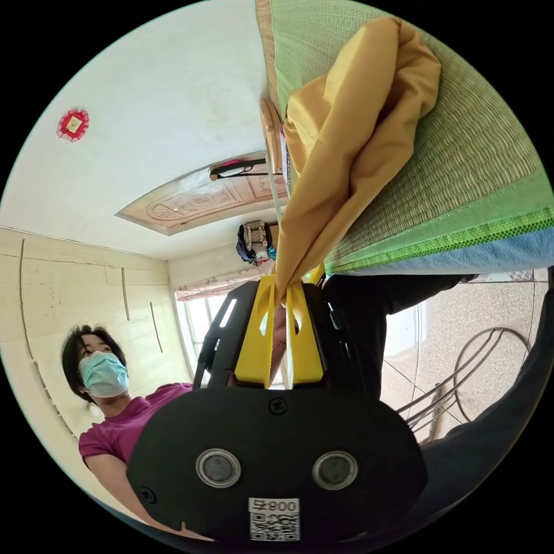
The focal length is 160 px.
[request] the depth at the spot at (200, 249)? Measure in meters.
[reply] 3.295 meters.
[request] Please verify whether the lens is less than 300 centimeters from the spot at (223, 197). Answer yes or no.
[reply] Yes.
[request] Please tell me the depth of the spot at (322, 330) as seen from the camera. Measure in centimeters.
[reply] 7.8 centimeters.
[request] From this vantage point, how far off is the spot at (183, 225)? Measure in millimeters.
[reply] 2229 millimeters.
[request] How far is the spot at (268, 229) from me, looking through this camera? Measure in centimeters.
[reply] 253.7 centimeters.
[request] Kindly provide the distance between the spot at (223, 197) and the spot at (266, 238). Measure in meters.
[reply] 0.916 meters.
